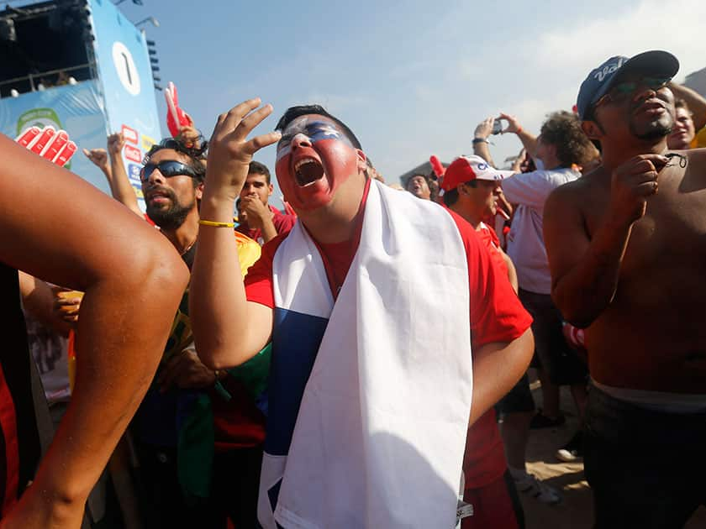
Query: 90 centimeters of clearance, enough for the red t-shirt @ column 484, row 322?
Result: yes
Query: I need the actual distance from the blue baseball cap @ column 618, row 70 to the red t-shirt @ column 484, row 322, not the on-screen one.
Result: about 66.2 centimeters
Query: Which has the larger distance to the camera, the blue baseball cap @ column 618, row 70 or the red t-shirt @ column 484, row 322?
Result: the blue baseball cap
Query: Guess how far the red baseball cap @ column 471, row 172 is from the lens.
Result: about 209.8 centimeters
